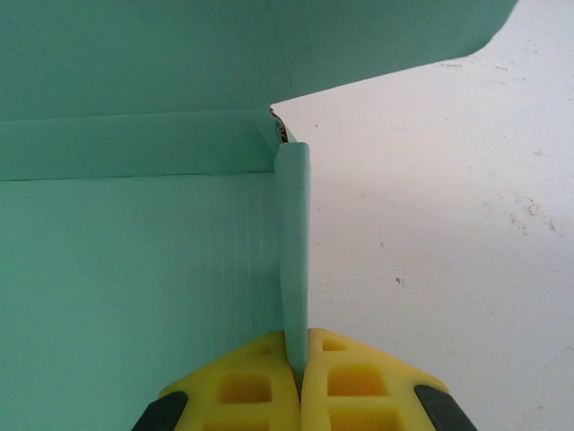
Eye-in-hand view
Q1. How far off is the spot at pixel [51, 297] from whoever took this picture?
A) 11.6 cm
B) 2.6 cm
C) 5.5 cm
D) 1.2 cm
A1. A)

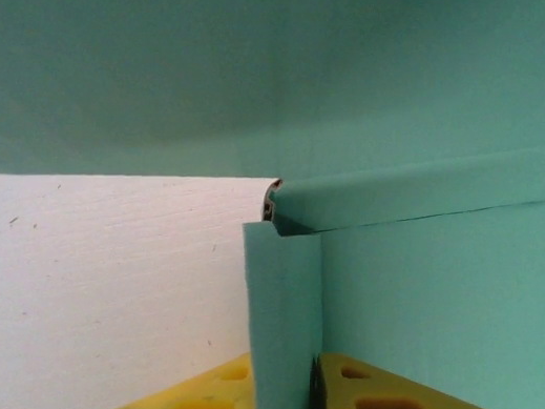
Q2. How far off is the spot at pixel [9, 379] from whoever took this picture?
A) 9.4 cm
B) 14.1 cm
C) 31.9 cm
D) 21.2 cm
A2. A)

